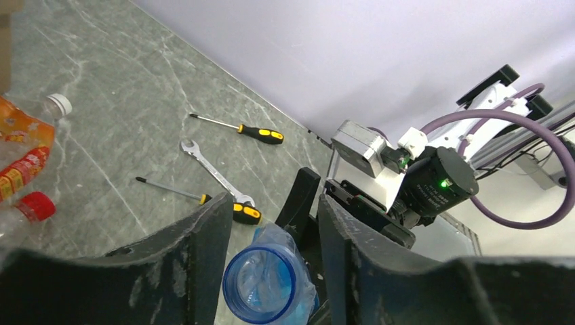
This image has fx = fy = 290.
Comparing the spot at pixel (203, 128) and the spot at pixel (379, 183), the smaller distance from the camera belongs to the spot at pixel (379, 183).
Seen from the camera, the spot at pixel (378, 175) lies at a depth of ten inches.
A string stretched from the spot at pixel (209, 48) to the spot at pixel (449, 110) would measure twenty-four inches.
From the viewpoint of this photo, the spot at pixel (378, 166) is ten inches away.
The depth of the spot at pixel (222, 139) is twenty-three inches.
